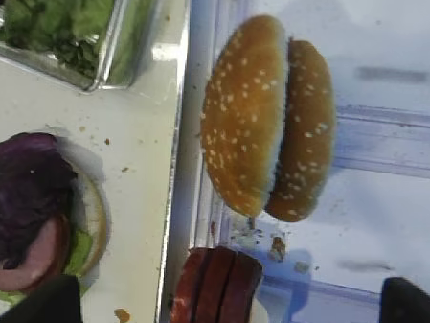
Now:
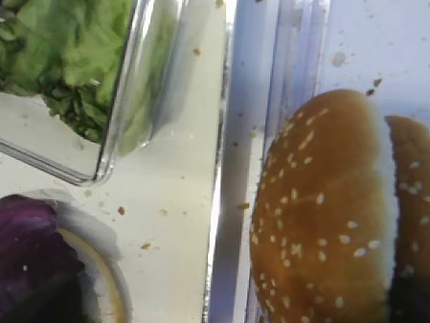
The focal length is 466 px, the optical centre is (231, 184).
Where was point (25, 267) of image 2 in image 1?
[32, 171]
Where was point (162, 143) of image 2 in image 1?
[140, 86]
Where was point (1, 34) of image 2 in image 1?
[28, 3]
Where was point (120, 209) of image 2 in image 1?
[106, 140]
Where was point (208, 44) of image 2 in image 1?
[175, 13]
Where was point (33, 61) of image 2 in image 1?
[51, 19]
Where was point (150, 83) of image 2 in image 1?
[133, 36]
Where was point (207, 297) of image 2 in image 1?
[169, 194]
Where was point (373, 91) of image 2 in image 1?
hidden
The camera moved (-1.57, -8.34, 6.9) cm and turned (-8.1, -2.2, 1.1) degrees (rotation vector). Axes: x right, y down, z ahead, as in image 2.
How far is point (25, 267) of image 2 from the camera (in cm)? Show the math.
Match in image 1: (32, 171)
Lens distortion: small
Corrected for the turn = (32, 171) rotated by (8.1, 2.2, -1.1) degrees = (50, 109)
Disparity in y = 109 − 267 = -158 px
Pixels from centre = 109 − 184 = -75 px
Depth = (focal length × move down − pixels from centre × move ahead) / disparity = (466 × (-8.34) − (-75) × 6.9) / (-158) = (-3886.44 − (-517.5)) / (-158) = -3368.94 / (-158) = 21.3 cm
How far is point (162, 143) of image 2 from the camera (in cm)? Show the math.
Match in image 1: (140, 86)
Lens distortion: small
Corrected for the turn = (140, 86) rotated by (8.1, 2.2, -1.1) degrees = (153, 17)
Disparity in y = 17 − 143 = -126 px
Pixels from centre = 17 − 184 = -167 px
Depth = (focal length × move down − pixels from centre × move ahead) / disparity = (466 × (-8.34) − (-167) × 6.9) / (-126) = (-3886.44 − (-1152.3)) / (-126) = -2734.14 / (-126) = 21.7 cm
